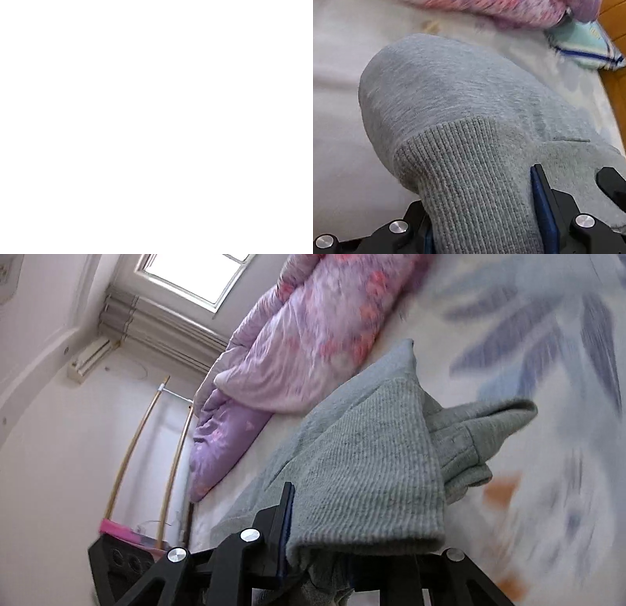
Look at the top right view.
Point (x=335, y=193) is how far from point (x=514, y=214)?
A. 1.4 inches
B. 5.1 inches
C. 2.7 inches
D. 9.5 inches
D

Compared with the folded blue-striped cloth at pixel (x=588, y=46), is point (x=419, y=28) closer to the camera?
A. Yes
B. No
A

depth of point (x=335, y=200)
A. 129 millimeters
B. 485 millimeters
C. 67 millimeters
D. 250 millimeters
D

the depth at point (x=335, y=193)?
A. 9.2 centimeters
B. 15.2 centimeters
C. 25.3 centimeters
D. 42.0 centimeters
C

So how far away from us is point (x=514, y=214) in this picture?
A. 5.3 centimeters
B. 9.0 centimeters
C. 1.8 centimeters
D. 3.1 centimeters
B

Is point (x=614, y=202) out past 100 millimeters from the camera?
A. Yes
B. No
A

